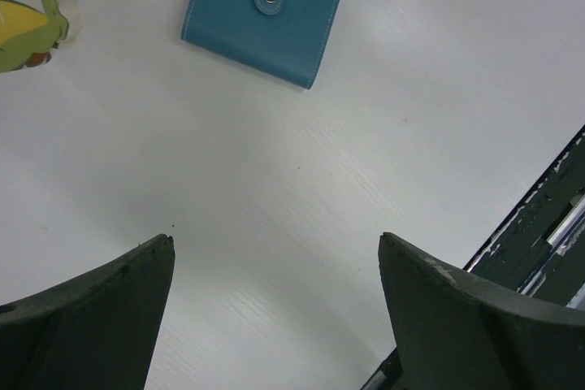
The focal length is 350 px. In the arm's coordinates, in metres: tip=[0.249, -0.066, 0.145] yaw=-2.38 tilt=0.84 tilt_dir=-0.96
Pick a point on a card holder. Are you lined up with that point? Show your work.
Card holder: at (265, 32)
Where the gripper would land if lowered straight down: (247, 209)
Gap right in the image ≈ 0.012 m
Gap up in the image ≈ 0.133 m
Image right, in the arm's axes = (cos(yaw), sin(yaw)) = (cos(-2.38), sin(-2.38)) = (-0.724, -0.690)
Image up, in the arm's axes = (-sin(yaw), cos(yaw)) = (0.690, -0.724)
Move = gap right * image right + gap up * image up = 0.012 * (-0.724, -0.690) + 0.133 * (0.690, -0.724) = (0.083, -0.105) m
Goal = tip + move = (0.249, -0.066) + (0.083, -0.105) = (0.332, -0.171) m
Length of the move = sqrt(0.083^2 + (-0.105)^2) = 0.134 m
Lined up (within 0.02 m)? 0.134 >= 0.02, so no
